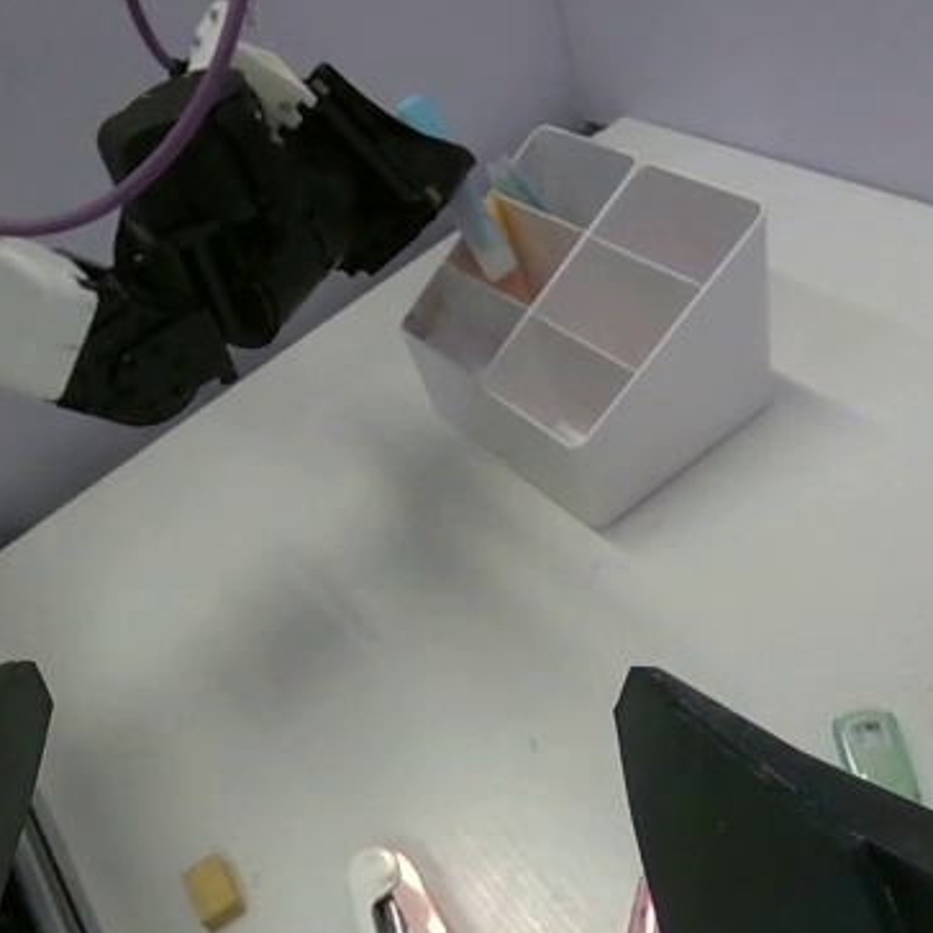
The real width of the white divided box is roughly 7 inches.
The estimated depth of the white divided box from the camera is 22 inches.
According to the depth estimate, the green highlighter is 18 inches from the camera.
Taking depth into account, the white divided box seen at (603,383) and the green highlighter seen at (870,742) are 9 inches apart.
